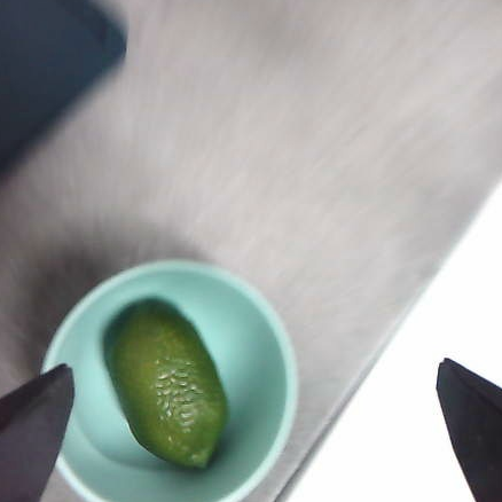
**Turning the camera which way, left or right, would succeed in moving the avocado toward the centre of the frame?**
left

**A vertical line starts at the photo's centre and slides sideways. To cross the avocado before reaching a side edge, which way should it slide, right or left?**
left

